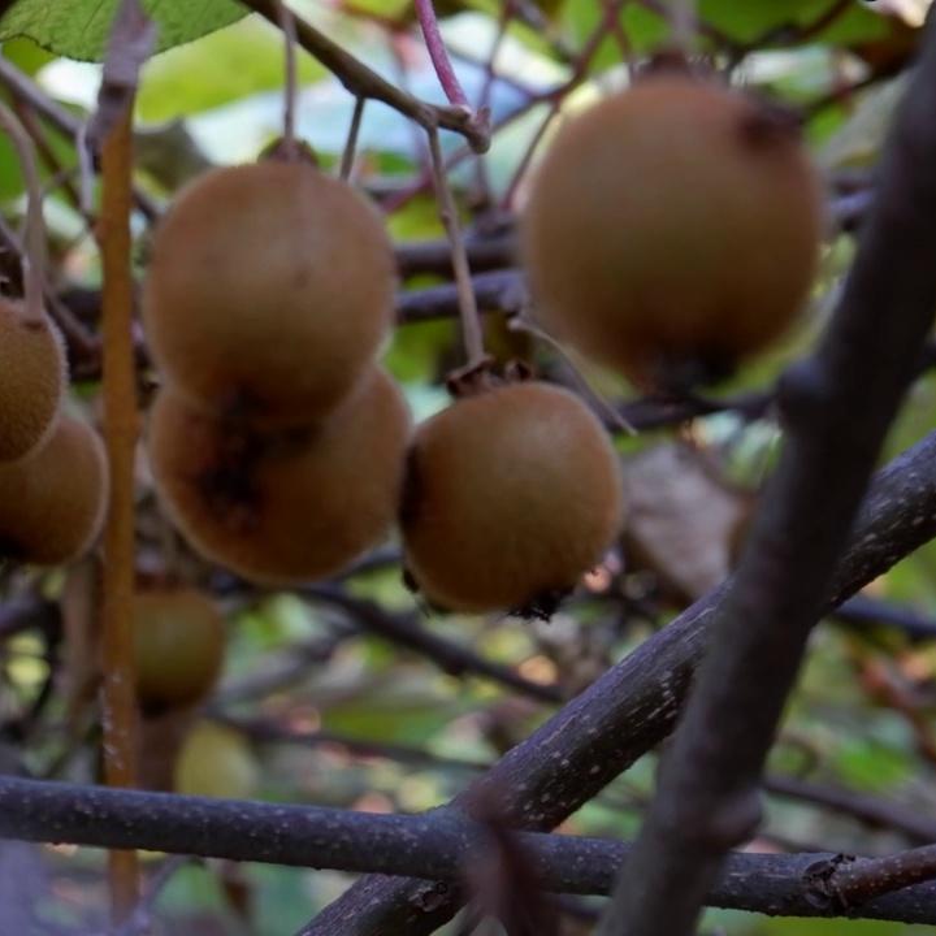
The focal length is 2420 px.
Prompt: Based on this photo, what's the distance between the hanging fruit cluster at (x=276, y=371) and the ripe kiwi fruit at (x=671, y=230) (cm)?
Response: Around 9.0 cm

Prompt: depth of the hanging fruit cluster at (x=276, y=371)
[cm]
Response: Around 44.4 cm

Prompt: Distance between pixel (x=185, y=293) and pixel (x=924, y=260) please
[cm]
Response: Around 15.2 cm

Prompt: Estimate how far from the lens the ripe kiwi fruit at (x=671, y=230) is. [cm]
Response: Around 38.5 cm

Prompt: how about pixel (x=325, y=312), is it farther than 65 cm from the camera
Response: Nope

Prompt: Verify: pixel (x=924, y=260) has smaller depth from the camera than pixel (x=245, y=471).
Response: Yep

